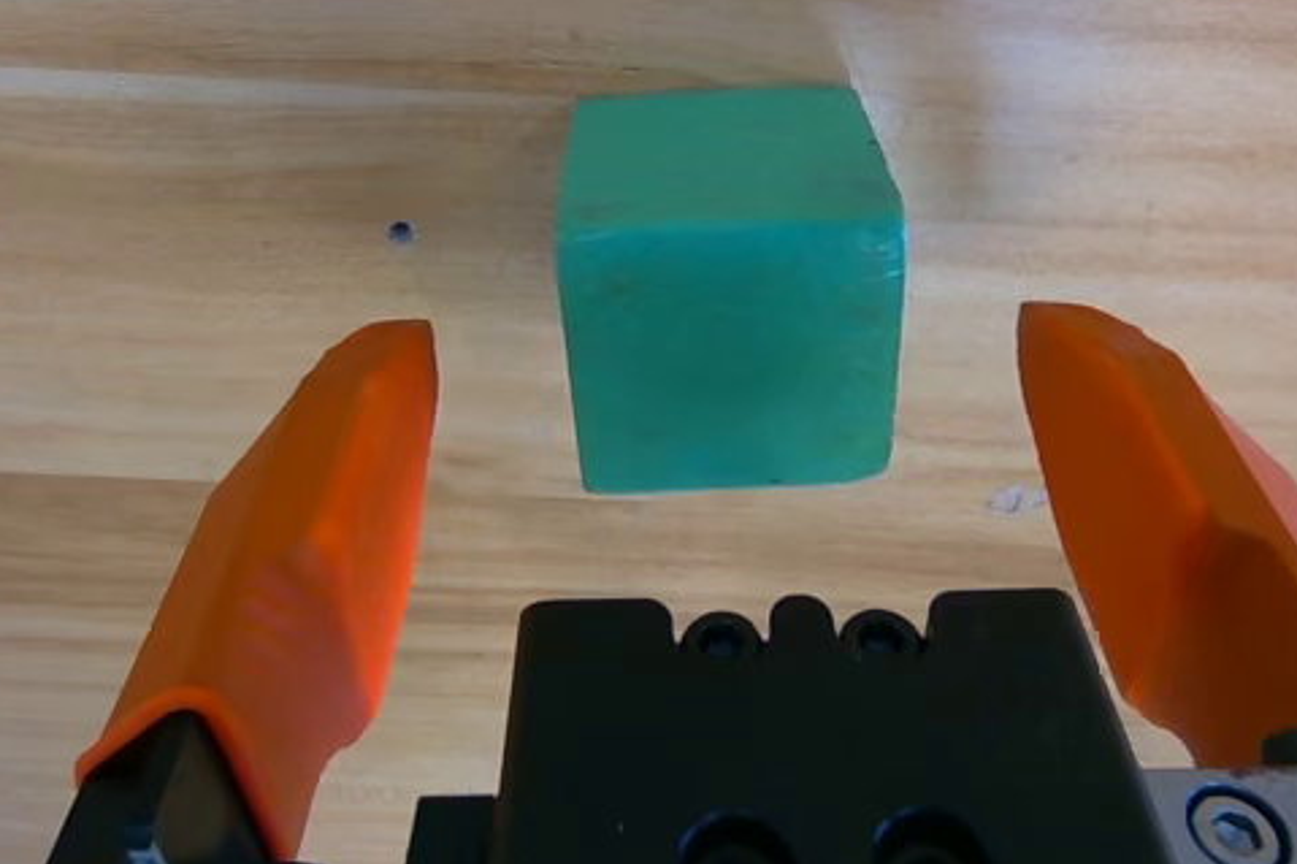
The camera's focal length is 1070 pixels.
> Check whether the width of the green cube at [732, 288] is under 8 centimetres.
yes
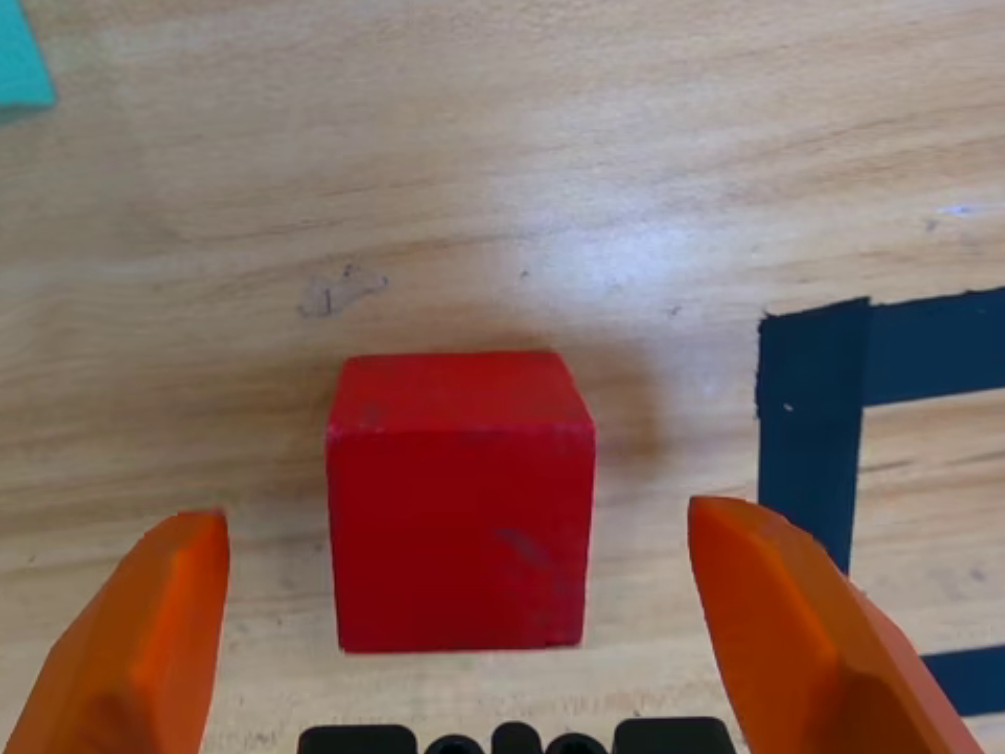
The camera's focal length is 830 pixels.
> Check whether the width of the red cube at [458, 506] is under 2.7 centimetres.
no
